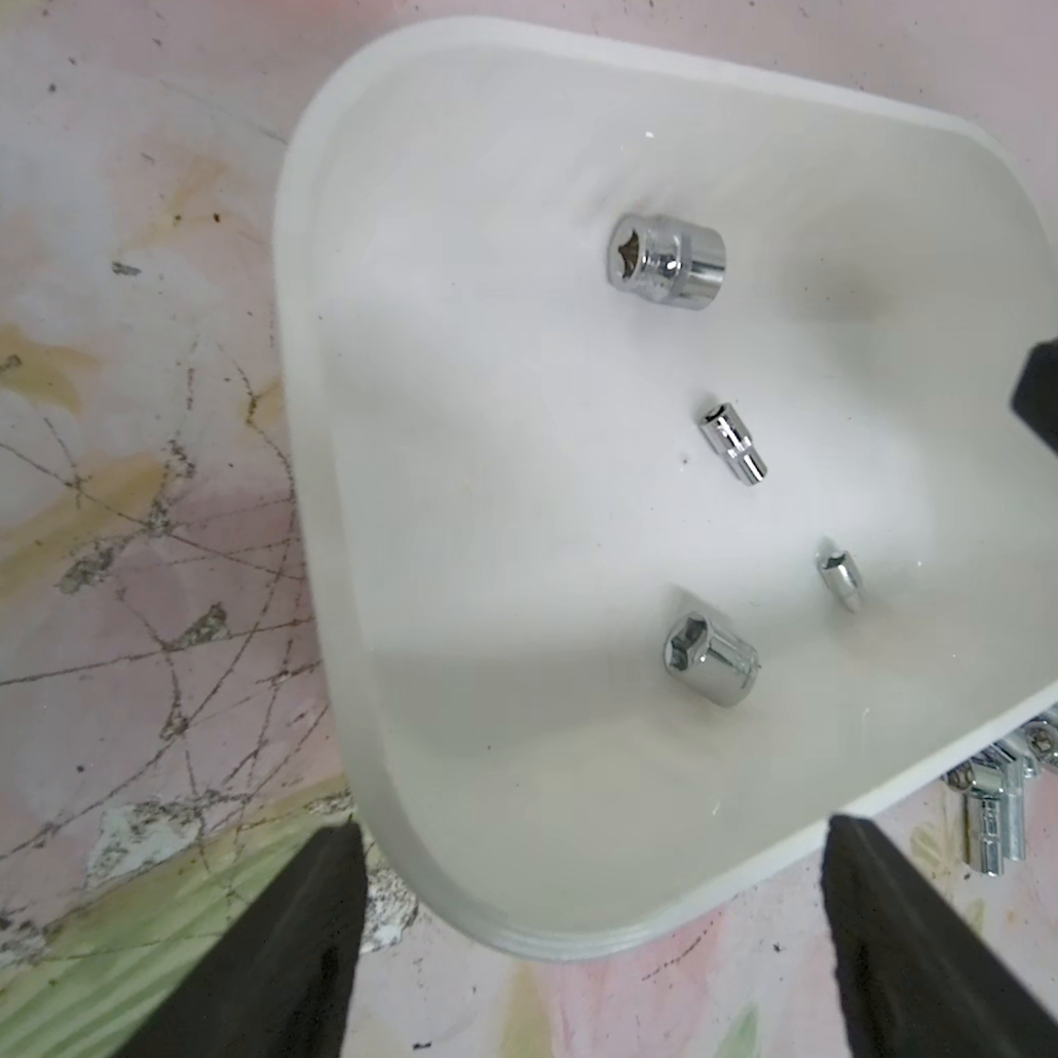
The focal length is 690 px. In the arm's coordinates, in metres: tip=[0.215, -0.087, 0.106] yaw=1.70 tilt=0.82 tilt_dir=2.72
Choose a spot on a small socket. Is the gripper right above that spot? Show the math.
Small socket: pixel (726, 432)
Going straight down, the gripper lands at: (415, 758)
Offset right in the image ≈ 0.094 m
Offset up in the image ≈ 0.089 m
Image right, in the arm's axes = (cos(yaw), sin(yaw)) = (cos(1.70), sin(1.70)) = (-0.129, 0.992)
Image up, in the arm's axes = (-sin(yaw), cos(yaw)) = (-0.992, -0.129)
Move = offset right × image right + offset up × image up = 0.094 × (-0.129, 0.992) + 0.089 × (-0.992, -0.129) = (-0.100, 0.082) m
Target = tip + move = (0.215, -0.087) + (-0.100, 0.082) = (0.115, -0.005) m
Distance to move = √((-0.100)² + 0.082²) = 0.129 m
Lined up (within 0.02 m)? 0.129 ≥ 0.02, so no
